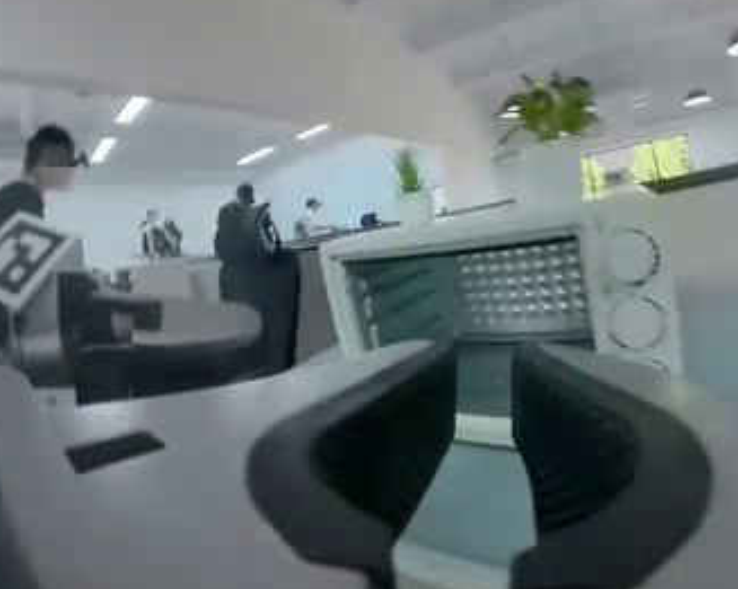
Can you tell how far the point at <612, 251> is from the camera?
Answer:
It's roughly 24.3 centimeters from the lens.
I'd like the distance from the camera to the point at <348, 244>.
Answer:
Looks like 45.3 centimeters.
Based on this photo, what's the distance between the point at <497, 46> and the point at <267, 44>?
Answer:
Just about 290.5 centimeters.
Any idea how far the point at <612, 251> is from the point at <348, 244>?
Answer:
It comes to 31.5 centimeters.
